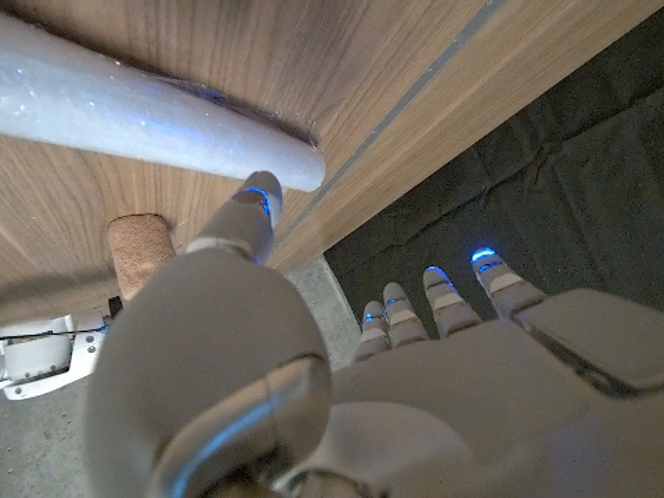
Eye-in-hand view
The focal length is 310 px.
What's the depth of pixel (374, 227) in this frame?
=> about 92.6 centimeters
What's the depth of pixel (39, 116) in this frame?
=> about 13.7 centimeters
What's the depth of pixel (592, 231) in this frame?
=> about 51.2 centimeters
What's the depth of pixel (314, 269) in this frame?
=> about 117.3 centimeters
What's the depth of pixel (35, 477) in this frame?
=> about 68.8 centimeters
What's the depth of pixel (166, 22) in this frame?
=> about 16.5 centimeters
